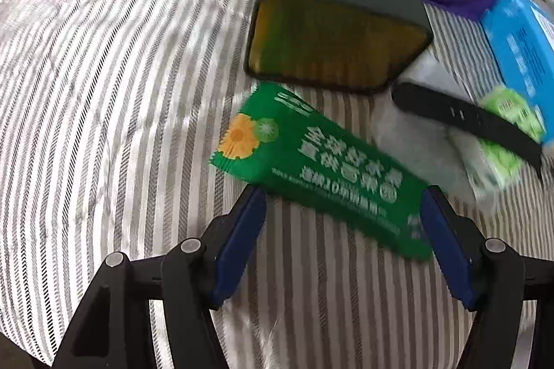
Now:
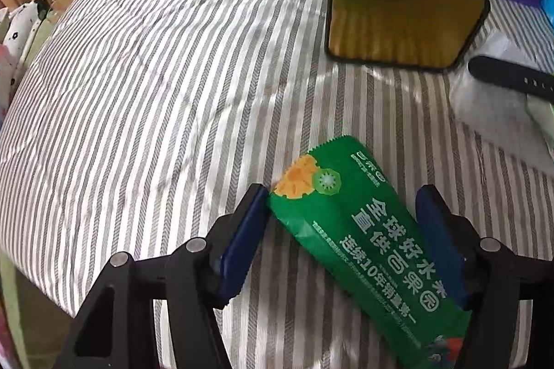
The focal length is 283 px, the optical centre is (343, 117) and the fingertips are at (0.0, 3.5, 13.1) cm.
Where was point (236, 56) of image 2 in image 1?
[149, 66]
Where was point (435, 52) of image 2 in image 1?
[363, 74]
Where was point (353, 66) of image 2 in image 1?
[273, 85]
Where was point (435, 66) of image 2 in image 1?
[362, 88]
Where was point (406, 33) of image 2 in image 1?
[335, 55]
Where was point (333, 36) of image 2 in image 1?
[254, 51]
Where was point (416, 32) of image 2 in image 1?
[346, 55]
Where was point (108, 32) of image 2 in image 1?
[23, 23]
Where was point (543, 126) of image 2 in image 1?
[465, 156]
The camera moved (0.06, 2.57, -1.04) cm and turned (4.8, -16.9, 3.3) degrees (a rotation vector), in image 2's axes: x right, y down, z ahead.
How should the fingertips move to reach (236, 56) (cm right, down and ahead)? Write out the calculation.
Same point in image 1: (149, 66)
Lens distortion: significant, but it mostly cancels in the depth
Without the rotation = (149, 66) rotated by (-4.8, 16.9, -3.3) degrees = (253, 103)
Shift in y = 103 − 56 = 47 px
Pixels from centre = 103 − 117 = -14 px
Depth = (focal length × move down − pixels from centre × move ahead) ÷ shift = (283 × 2.57 − (-14) × (-1.04)) ÷ 47 = (727.31 − 14.56) ÷ 47 = 712.75 ÷ 47 = 15.2 cm
Right of the camera ≈ -6.1 cm
Down from the camera ≈ -3.5 cm
From the fingertips = (right, down, depth) − fingertips = (-6.1, -3.5, 15.2) − (0.0, 3.5, 13.1) = (-6.1, -7.0, 2.1) cm
Would closing now pinch that exact spot? no
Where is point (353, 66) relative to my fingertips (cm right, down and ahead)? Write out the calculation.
Same point in image 1: (273, 85)
Lens distortion: small
Without the rotation = (273, 85) rotated by (-4.8, 16.9, -3.3) degrees = (357, 111)
Shift in y = 111 − 66 = 45 px
Pixels from centre = 111 − 117 = -6 px
Depth = (focal length × move down − pixels from centre × move ahead) ÷ shift = (283 × 2.57 − (-6) × (-1.04)) ÷ 45 = (727.31 − 6.24) ÷ 45 = 721.07 ÷ 45 = 16.0 cm
Right of the camera = (x − centre x) × depth ÷ focal length = (353 − 343) × 16.0 ÷ 283 = 0.6 cm
Down from the camera = (y − centre y) × depth ÷ focal length = (66 − 117) × 16.0 ÷ 283 = -2.9 cm
From the fingertips = (right, down, depth) − fingertips = (0.6, -2.9, 16.0) − (0.0, 3.5, 13.1) = (0.6, -6.4, 2.9) cm
Would closing now pinch that exact spot? no
